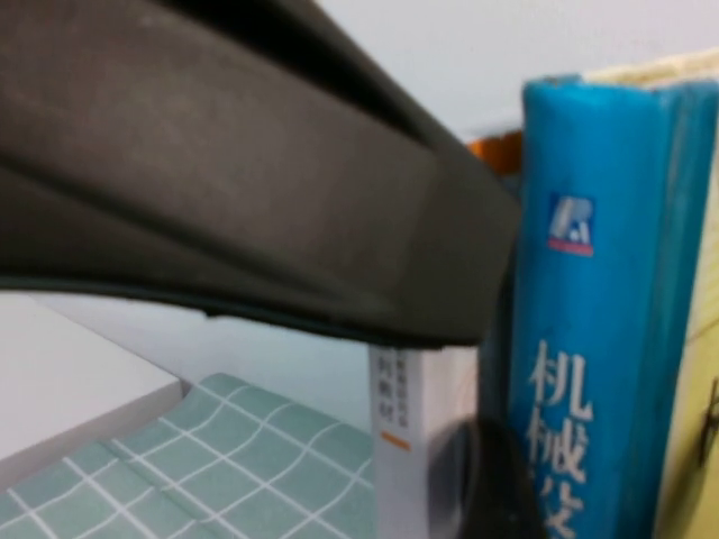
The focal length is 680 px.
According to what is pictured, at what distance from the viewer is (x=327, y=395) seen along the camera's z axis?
0.547 m

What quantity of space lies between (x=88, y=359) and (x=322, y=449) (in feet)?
0.926

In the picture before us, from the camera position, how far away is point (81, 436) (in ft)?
1.827

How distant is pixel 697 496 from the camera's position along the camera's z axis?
13.0 centimetres

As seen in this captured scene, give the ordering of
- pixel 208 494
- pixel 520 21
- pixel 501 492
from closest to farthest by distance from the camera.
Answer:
pixel 501 492 → pixel 520 21 → pixel 208 494

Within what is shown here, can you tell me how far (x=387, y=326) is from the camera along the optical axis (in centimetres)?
7.8

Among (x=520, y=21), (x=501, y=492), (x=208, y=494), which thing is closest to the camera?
(x=501, y=492)

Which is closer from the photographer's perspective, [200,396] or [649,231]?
[649,231]

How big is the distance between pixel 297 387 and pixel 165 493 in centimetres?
14.1

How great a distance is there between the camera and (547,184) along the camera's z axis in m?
0.092

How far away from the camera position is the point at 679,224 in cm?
9.3

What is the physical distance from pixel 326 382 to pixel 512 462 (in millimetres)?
454

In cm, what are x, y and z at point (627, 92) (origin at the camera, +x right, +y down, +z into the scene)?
(3.4, -2.3, 8.3)

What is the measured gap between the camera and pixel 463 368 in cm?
10.9

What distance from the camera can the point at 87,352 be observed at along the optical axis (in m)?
0.675

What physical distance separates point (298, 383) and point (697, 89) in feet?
1.640

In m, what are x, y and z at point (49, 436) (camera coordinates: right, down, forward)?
(-0.236, 0.125, 0.539)

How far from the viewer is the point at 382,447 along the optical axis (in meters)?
0.117

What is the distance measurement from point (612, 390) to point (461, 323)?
3.0cm

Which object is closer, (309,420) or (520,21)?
(520,21)

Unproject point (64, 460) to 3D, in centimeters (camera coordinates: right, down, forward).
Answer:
(-21.3, 13.7, 51.0)

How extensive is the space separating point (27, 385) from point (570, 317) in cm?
62.1

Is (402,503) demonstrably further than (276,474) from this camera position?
No
